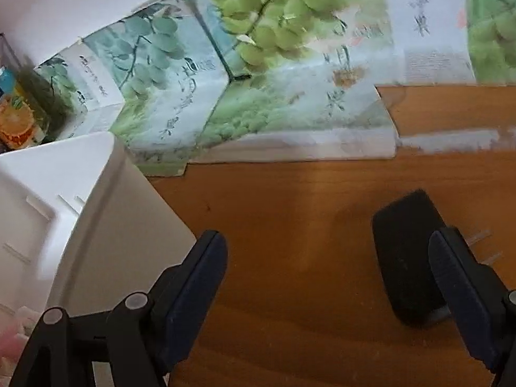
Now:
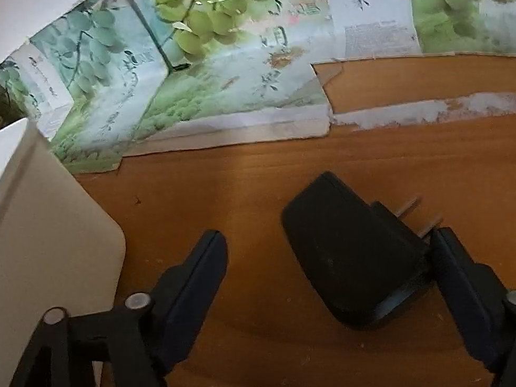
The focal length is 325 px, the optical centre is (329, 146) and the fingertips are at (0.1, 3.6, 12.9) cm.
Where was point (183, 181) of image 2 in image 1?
[256, 192]
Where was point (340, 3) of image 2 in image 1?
[402, 28]
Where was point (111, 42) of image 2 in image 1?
[171, 48]
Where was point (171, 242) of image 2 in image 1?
[246, 249]
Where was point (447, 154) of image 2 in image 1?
[499, 179]
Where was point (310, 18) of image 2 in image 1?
[373, 41]
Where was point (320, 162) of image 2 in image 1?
[389, 181]
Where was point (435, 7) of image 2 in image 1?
[488, 37]
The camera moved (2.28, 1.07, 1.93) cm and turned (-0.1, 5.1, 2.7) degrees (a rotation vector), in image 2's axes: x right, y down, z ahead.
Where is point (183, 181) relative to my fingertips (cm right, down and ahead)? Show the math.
Same point in image 1: (256, 192)
Lens distortion: too large to triangulate
Estimated depth ~ 17.6 cm
Right of the camera ~ -8.6 cm
Down from the camera ~ 2.1 cm
From the fingertips = (right, down, depth) - fingertips = (-8.6, 2.1, 17.6) - (0.1, 3.6, 12.9) = (-8.7, -1.5, 4.7) cm
Would closing now pinch that exact spot? no
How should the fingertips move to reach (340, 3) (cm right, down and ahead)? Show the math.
Same point in image 1: (402, 28)
Lens distortion: too large to triangulate
Estimated depth ~ 21.9 cm
Right of the camera ~ 0.8 cm
Down from the camera ~ -10.4 cm
From the fingertips = (right, down, depth) - fingertips = (0.8, -10.4, 21.9) - (0.1, 3.6, 12.9) = (0.7, -14.0, 9.0) cm
Would closing now pinch that exact spot? no
